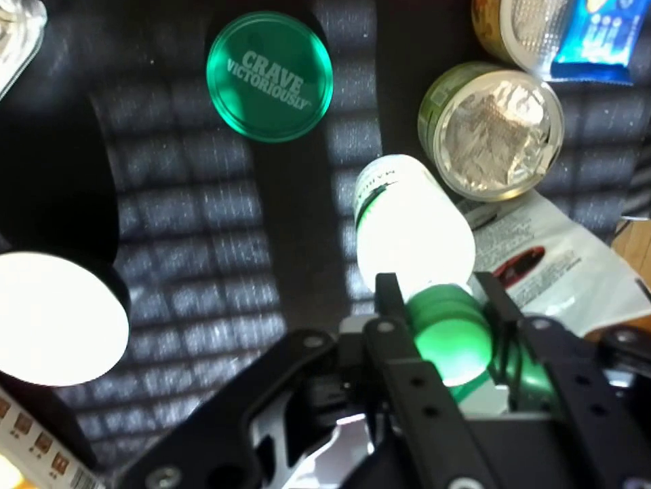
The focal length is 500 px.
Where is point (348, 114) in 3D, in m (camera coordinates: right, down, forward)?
(0.017, -0.097, 0.373)

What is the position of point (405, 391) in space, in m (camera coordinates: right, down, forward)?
(0.015, 0.028, 0.093)

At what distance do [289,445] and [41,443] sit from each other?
483 mm

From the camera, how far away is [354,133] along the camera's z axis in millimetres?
380

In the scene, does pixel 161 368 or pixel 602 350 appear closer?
pixel 602 350

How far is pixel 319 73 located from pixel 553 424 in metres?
0.305

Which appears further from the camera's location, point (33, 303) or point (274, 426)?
point (33, 303)

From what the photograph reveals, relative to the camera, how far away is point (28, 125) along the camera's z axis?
374 mm

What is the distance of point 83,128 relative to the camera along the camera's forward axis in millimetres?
376

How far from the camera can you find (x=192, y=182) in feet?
1.306

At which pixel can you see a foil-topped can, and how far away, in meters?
(501, 136), 0.317 meters

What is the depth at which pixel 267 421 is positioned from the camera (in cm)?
9.7

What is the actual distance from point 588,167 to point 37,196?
0.439 meters

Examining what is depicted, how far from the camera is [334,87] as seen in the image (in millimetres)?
363

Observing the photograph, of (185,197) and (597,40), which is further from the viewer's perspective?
(185,197)

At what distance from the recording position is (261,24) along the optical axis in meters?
0.334

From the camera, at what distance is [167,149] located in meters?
0.384

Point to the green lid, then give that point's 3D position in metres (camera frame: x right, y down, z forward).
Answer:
[270,77], at (-0.039, -0.118, 0.353)

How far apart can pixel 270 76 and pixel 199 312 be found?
8.69 inches
